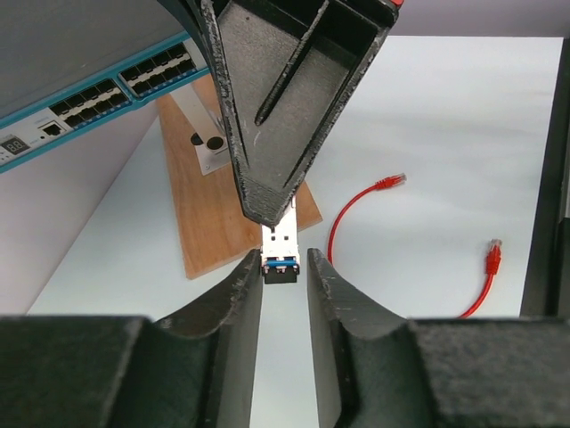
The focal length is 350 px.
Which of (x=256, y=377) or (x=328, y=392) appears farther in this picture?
(x=256, y=377)

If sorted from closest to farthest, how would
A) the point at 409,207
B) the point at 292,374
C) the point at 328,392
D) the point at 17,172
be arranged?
1. the point at 328,392
2. the point at 292,374
3. the point at 409,207
4. the point at 17,172

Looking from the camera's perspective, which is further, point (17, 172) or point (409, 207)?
point (17, 172)

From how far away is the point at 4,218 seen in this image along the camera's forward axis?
20.90 inches

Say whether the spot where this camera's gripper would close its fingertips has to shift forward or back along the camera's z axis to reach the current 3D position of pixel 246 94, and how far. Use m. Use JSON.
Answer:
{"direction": "back", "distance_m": 0.026}

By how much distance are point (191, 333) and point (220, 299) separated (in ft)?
0.091

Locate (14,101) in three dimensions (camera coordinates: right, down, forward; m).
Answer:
(-0.232, -0.098, 0.292)

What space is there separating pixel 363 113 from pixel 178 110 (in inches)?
14.85

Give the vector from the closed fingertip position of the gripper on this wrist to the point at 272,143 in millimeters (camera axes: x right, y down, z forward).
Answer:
(-4, -43, -27)

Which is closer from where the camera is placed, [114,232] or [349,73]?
[349,73]

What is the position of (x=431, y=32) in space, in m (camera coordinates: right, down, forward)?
(0.274, -0.351, 0.658)

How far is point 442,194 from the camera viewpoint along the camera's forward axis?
48.4 cm

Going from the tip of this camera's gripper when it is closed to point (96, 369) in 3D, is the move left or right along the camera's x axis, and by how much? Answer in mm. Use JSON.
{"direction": "left", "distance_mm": 16}

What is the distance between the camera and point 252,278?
11.3 cm

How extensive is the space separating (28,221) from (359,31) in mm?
630

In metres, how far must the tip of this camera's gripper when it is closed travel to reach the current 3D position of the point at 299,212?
0.374

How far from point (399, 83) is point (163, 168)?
454mm

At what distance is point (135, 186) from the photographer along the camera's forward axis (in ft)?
2.148

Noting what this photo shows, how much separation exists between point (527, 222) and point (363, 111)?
29.8 centimetres

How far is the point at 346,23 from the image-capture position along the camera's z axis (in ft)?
0.401

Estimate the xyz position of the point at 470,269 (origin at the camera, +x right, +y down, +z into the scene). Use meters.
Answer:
(0.227, 0.066, 0.429)

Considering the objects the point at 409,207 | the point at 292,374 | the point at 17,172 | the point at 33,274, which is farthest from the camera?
the point at 33,274

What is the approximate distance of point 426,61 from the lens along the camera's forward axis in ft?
1.979

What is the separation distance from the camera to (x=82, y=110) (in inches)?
11.85

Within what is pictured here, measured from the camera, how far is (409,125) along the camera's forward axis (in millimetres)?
551

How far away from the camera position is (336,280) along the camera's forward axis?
10.6cm

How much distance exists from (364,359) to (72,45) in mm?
377
